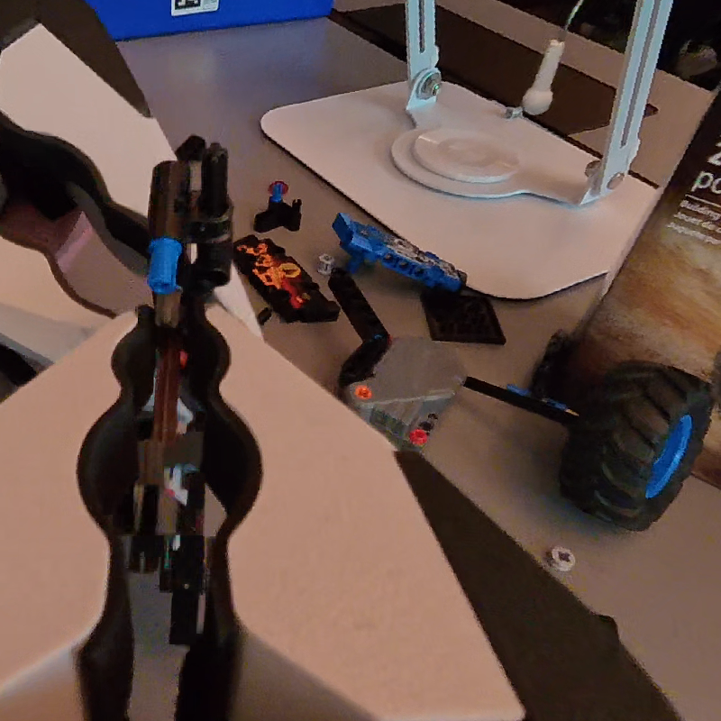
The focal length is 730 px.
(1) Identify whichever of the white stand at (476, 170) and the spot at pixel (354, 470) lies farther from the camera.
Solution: the white stand at (476, 170)
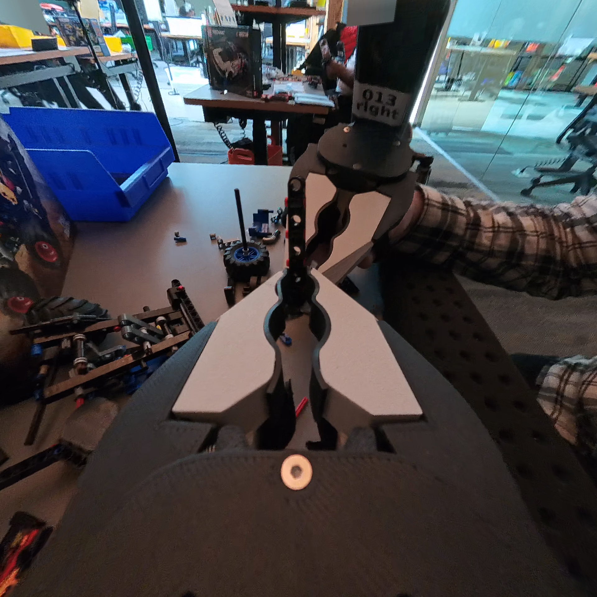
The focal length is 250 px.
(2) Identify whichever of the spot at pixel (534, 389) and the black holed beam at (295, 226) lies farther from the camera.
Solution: the spot at pixel (534, 389)
